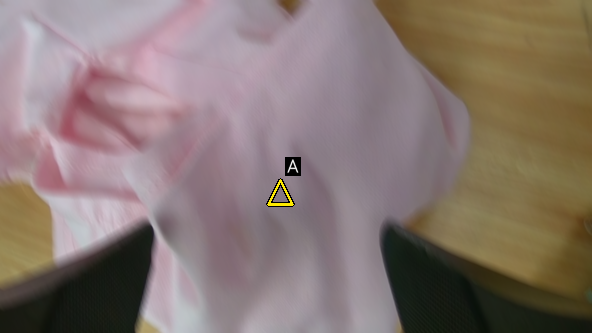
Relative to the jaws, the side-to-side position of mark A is 0.004m right.
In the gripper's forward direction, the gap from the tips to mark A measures 0.017m.
